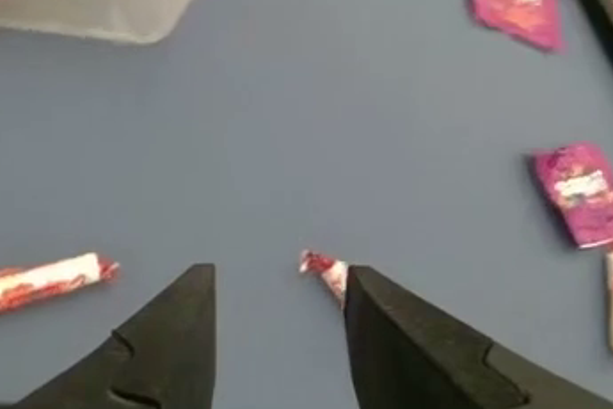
teleop check: sideways distance from claw to the pink-and-white stick at (327,276) (millimetres)? 36 millimetres to the right
Along the gripper's forward direction, how far do the fingertips have left to the pink-and-white stick at (327,276) (millimetres)? 149 millimetres
